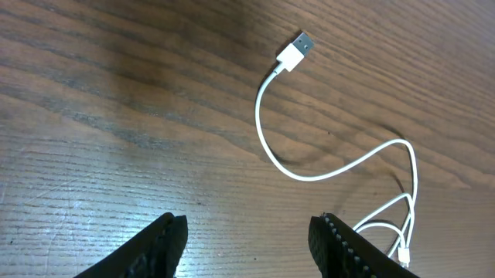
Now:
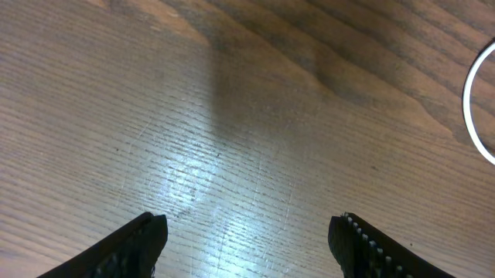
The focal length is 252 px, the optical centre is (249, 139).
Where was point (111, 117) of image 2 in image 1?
out of view
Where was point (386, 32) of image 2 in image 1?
[172, 80]
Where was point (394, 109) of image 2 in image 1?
[201, 147]
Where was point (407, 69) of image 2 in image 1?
[202, 110]
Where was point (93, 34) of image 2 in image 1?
out of view
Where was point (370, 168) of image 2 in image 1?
[197, 205]
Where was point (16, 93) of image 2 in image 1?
out of view
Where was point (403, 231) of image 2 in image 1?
[244, 250]
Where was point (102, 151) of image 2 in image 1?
out of view
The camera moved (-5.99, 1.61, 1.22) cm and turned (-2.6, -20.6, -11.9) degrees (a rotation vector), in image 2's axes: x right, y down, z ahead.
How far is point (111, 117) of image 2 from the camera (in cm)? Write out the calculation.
Match in image 1: out of view, so can't triangulate
Depth ≈ 15.5 cm
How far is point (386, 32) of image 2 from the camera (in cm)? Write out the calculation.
Match in image 1: (172, 80)
Lens distortion: small
With the camera's turn undone = (172, 80) rotated by (2.6, 20.6, 11.9) degrees = (278, 65)
Shift in x = 278 − 386 = -108 px
Pixels from centre = 278 − 249 = 29 px
Depth = (focal length × move right − pixels from centre × move ahead) / shift = (252 × (-5.99) − 29 × 1.22) / (-108) = (-1509.48 − 35.38) / (-108) = -1544.86 / (-108) = 14.3 cm
